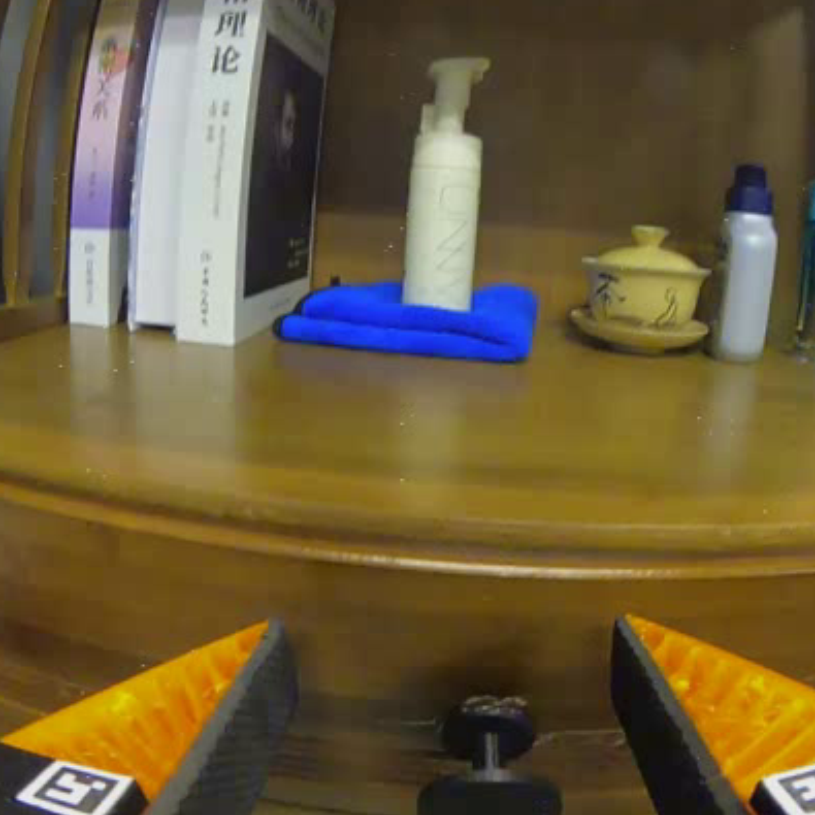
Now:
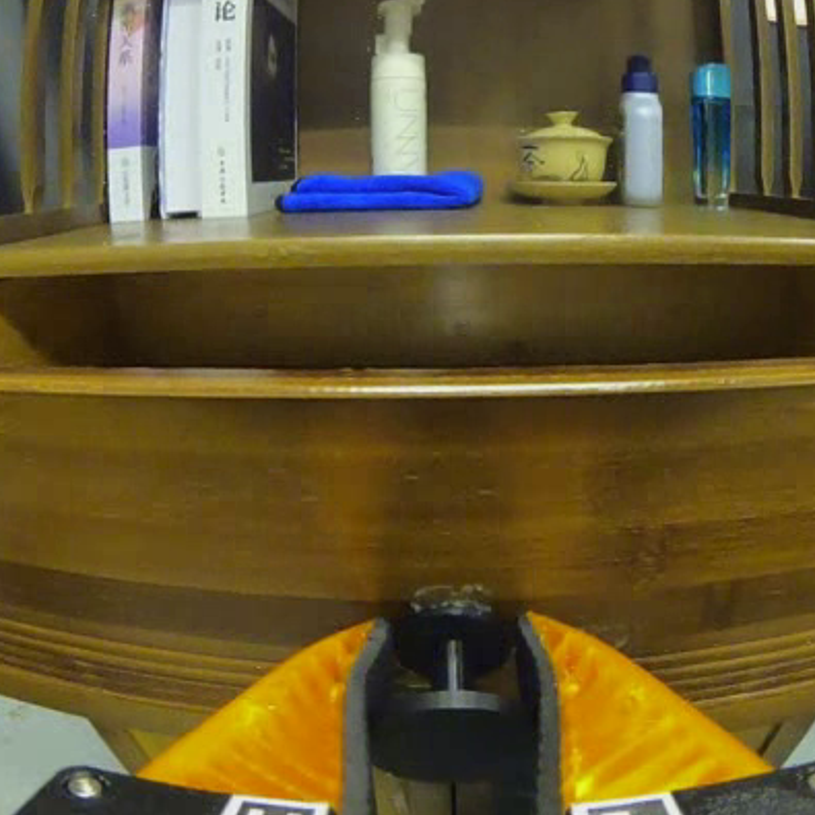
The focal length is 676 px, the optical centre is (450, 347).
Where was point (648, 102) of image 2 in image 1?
[760, 227]
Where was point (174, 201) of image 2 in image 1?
[145, 308]
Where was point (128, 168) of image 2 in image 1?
[93, 256]
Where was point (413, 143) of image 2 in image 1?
[459, 256]
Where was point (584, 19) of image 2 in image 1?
[677, 100]
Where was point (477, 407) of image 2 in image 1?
moved
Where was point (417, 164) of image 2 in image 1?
[461, 285]
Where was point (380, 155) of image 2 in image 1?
[416, 269]
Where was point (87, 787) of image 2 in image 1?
on the gripper
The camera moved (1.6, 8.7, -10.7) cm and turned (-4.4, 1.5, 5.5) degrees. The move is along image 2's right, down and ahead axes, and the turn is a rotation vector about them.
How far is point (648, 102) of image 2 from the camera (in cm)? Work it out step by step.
Same point in image 1: (760, 227)
Lens distortion: too large to triangulate
Estimated depth ≈ 48.7 cm
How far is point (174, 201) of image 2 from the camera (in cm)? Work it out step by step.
Same point in image 1: (145, 308)
Lens distortion: too large to triangulate
Estimated depth ≈ 45.5 cm
